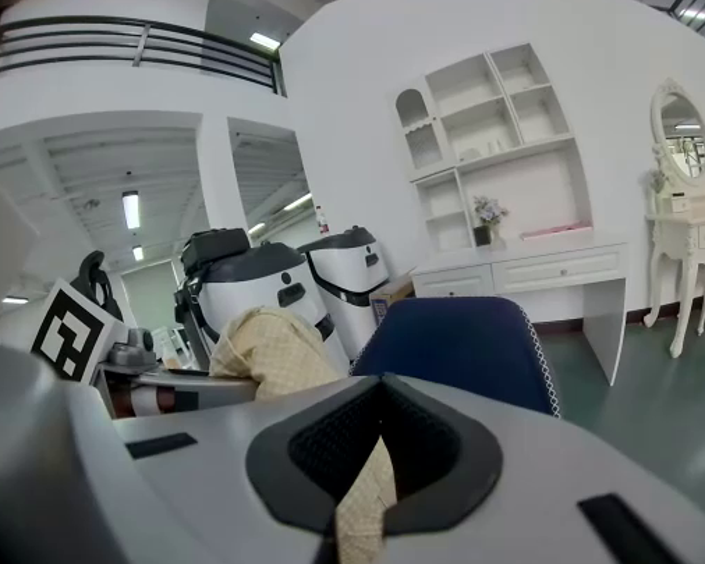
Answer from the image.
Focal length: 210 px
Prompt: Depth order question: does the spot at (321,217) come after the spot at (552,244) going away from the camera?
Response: yes

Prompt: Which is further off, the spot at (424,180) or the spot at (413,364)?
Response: the spot at (424,180)

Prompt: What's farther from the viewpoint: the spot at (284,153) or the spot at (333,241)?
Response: the spot at (284,153)

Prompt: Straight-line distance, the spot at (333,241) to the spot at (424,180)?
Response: 663 millimeters

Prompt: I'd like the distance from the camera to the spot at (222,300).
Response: 720 millimeters

